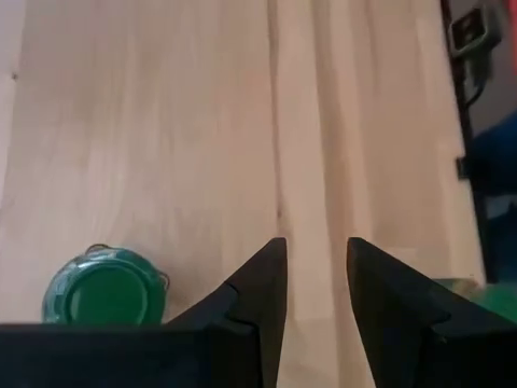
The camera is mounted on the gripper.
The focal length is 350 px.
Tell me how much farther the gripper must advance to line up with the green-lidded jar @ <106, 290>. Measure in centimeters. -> About 1.9 cm, forward only.
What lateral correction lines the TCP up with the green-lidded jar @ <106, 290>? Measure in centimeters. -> About 8.0 cm left, I think.
